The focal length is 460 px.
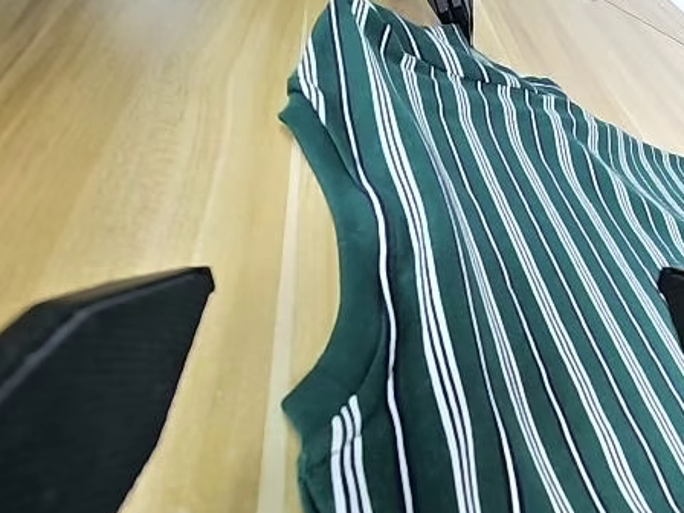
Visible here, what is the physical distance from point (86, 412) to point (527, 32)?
47.1 centimetres

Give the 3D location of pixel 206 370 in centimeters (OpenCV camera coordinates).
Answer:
(-3.9, 3.3, 14.2)

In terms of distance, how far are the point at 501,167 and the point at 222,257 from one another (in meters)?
0.178

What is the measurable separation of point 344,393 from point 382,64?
0.202 m

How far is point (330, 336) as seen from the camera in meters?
0.161

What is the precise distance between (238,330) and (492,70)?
0.886ft

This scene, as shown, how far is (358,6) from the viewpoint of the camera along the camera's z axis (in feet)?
0.947

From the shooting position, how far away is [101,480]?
0.066 metres

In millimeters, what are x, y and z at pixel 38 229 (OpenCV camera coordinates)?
(-89, -8, 148)

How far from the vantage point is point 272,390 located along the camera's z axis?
14.5 cm

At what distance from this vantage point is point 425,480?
0.140 metres

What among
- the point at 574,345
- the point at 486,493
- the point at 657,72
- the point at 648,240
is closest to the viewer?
the point at 486,493

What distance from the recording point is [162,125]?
19.2cm

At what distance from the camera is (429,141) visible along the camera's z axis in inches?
9.98

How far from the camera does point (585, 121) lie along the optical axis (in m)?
0.339

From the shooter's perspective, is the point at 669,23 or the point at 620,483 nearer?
the point at 620,483

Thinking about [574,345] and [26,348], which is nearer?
[26,348]

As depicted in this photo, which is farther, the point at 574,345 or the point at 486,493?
the point at 574,345

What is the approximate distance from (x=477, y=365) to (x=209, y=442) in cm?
9.6

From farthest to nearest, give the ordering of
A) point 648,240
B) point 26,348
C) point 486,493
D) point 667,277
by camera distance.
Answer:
point 648,240 → point 486,493 → point 667,277 → point 26,348

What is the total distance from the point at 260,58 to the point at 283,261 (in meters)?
0.126

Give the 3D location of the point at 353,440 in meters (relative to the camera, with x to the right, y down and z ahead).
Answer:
(0.004, 0.055, 0.140)

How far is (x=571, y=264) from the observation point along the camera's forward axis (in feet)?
0.771
